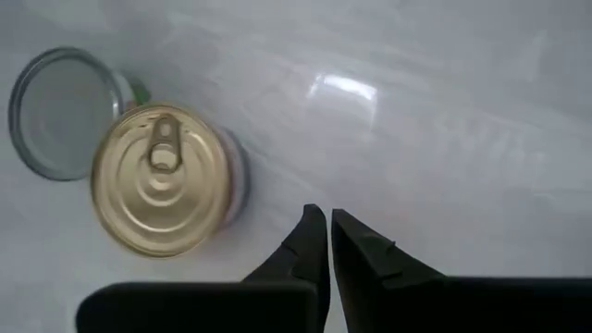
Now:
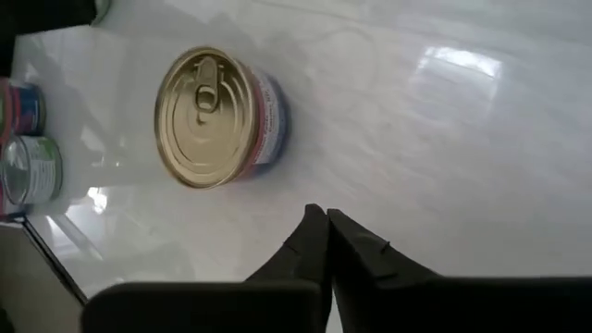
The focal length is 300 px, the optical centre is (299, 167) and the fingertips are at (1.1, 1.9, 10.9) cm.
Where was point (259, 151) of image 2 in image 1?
[232, 208]
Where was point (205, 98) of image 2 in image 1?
[163, 158]
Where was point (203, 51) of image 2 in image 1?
[156, 108]
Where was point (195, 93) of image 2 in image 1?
[148, 154]
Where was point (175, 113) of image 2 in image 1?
[120, 180]
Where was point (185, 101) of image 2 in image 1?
[134, 164]
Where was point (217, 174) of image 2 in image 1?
[194, 234]
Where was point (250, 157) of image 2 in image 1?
[227, 210]
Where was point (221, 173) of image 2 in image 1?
[198, 231]
